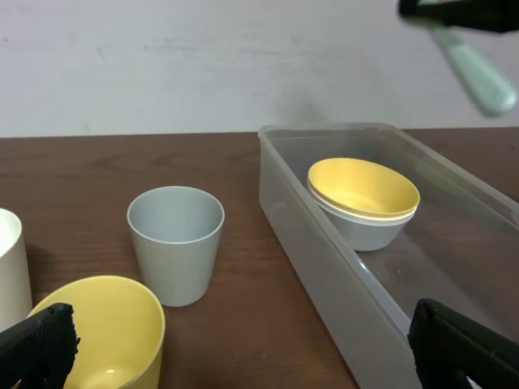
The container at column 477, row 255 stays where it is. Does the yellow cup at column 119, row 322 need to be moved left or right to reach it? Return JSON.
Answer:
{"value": "right"}
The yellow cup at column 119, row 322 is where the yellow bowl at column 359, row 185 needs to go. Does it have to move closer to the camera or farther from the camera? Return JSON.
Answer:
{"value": "closer"}
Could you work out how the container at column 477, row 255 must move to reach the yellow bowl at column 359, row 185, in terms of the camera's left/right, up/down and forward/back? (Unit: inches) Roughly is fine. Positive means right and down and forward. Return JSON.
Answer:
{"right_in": -3, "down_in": -3, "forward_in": 3}
